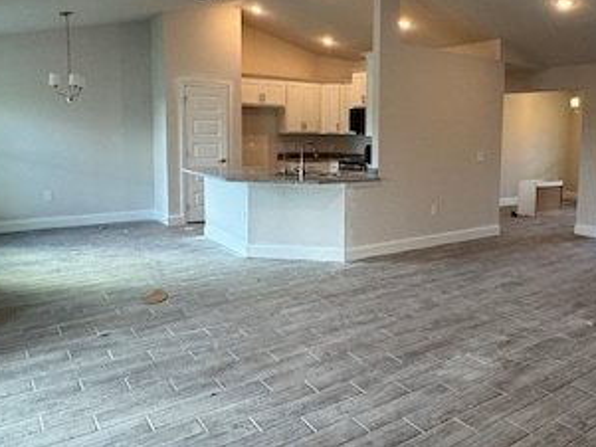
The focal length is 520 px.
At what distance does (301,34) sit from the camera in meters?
8.74

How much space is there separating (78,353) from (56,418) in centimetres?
80

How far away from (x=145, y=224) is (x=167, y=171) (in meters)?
0.88

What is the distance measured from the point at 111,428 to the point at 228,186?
3913mm

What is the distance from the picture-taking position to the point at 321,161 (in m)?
9.54

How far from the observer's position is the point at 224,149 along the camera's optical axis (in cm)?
814

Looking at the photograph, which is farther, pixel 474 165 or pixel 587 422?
pixel 474 165

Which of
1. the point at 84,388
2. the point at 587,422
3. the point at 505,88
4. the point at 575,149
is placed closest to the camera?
the point at 587,422

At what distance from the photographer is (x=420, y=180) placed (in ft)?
20.3

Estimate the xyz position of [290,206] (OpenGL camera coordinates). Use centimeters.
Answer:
(-4, 21, -583)

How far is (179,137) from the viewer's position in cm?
774

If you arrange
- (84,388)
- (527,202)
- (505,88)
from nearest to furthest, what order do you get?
(84,388)
(505,88)
(527,202)

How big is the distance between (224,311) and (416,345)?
1577 millimetres

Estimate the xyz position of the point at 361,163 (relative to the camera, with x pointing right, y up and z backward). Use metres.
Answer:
(0.96, 0.90, -7.47)

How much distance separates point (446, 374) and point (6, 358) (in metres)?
2.72

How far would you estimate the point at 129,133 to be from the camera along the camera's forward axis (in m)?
8.15

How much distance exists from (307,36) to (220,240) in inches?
161

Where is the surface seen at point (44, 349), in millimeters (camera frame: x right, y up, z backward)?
(-1590, -788, -3791)

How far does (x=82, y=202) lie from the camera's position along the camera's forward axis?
8.07 meters

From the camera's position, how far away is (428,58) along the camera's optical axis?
5.97 m

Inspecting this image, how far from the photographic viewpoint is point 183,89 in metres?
7.58

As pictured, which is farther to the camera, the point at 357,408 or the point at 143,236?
the point at 143,236

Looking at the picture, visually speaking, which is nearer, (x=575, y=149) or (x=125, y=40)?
(x=125, y=40)
